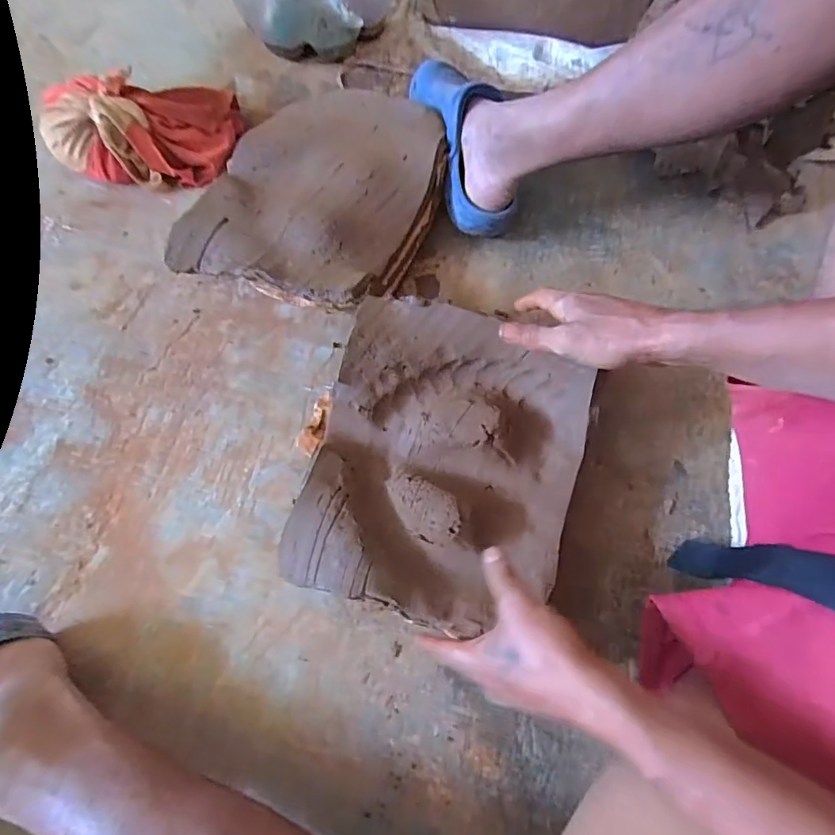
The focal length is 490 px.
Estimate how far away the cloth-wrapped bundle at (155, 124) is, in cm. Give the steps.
Edge pixels: (39, 112), (234, 147)
Actual span ~ 27.1 cm
Apparent span = sqrt((234 - 39)**2 + (147 - 112)**2) = 198 px
Depth = focal length * actual span / apparent span = 490 * 27.1 / 198 = 67.1 cm
